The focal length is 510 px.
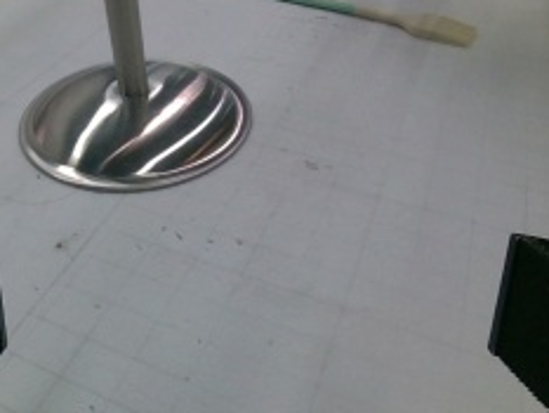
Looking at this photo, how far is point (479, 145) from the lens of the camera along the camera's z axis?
32.8cm

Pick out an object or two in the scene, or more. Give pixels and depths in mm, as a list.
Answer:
- mat (361, 12): 452 mm

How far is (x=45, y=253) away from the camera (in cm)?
23.6

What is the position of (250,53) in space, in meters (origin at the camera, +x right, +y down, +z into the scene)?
(-0.020, -0.117, 0.397)

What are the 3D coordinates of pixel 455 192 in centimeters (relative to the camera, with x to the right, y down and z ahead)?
(9.6, -0.7, 29.4)

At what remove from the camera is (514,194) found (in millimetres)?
296

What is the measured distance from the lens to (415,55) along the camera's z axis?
407 mm

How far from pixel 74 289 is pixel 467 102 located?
279mm

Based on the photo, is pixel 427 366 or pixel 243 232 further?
pixel 243 232

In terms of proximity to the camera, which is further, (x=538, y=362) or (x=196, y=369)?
(x=196, y=369)

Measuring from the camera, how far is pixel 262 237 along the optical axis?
0.257 metres

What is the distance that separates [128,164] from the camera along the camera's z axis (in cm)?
28.2

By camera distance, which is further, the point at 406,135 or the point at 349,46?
the point at 349,46

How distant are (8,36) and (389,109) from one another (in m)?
0.307

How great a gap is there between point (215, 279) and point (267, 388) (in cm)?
5.7

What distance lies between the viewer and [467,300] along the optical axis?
0.788 ft

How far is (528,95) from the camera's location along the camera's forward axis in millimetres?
374
